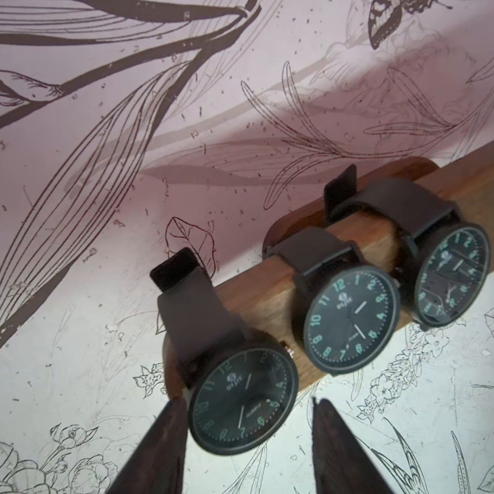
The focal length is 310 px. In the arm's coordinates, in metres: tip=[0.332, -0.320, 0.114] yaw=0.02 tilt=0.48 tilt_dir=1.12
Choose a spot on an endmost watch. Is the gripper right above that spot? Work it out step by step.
Endmost watch: at (244, 398)
Where the gripper would land: (248, 405)
Error right in the image ≈ -0.001 m
Error up in the image ≈ 0.002 m
Image right, in the arm's axes = (cos(yaw), sin(yaw)) = (cos(0.02), sin(0.02)) = (1.000, 0.020)
Image up, in the arm's axes = (-sin(yaw), cos(yaw)) = (-0.020, 1.000)
Move = error right · image right + error up · image up = -0.001 · (1.000, 0.020) + 0.002 · (-0.020, 1.000) = (-0.001, 0.002) m
Target = tip + move = (0.332, -0.320) + (-0.001, 0.002) = (0.331, -0.318) m
Distance to move = √((-0.001)² + 0.002²) = 0.002 m
Lined up (within 0.02 m)? 0.002 < 0.02, so yes
